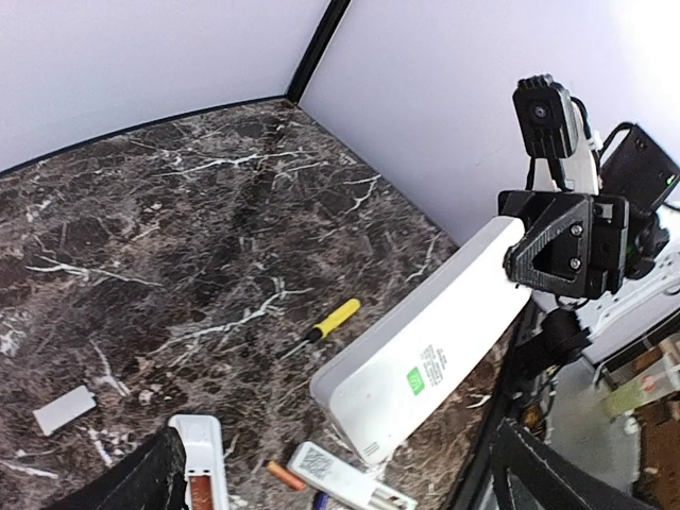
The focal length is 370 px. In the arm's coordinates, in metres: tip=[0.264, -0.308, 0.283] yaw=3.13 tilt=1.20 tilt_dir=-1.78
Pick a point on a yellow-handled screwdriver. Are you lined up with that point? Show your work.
Yellow-handled screwdriver: at (332, 323)
Where the gripper would land if it went straight down: (213, 494)
Error right in the picture ≈ 0.117 m
Error up in the picture ≈ 0.216 m
Picture right, in the arm's axes = (cos(yaw), sin(yaw)) = (cos(3.13), sin(3.13)) = (-1.000, 0.012)
Picture up, in the arm's axes = (-sin(yaw), cos(yaw)) = (-0.012, -1.000)
Move = error right × picture right + error up × picture up = 0.117 × (-1.000, 0.012) + 0.216 × (-0.012, -1.000) = (-0.120, -0.215) m
New position = tip + move = (0.264, -0.308) + (-0.120, -0.215) = (0.144, -0.523) m
Distance to move = √((-0.120)² + (-0.215)²) = 0.246 m
Lined up (within 0.02 m)? 0.246 ≥ 0.02, so no
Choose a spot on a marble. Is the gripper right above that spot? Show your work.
Marble: at (173, 252)
Where the gripper would land if it went straight down: (213, 494)
Error right in the picture ≈ -0.092 m
Error up in the picture ≈ 0.267 m
Picture right, in the arm's axes = (cos(yaw), sin(yaw)) = (cos(3.13), sin(3.13)) = (-1.000, 0.012)
Picture up, in the arm's axes = (-sin(yaw), cos(yaw)) = (-0.012, -1.000)
Move = error right × picture right + error up × picture up = -0.092 × (-1.000, 0.012) + 0.267 × (-0.012, -1.000) = (0.089, -0.268) m
New position = tip + move = (0.264, -0.308) + (0.089, -0.268) = (0.353, -0.576) m
Distance to move = √(0.089² + (-0.268)²) = 0.282 m
Lined up (within 0.02 m)? 0.282 ≥ 0.02, so no
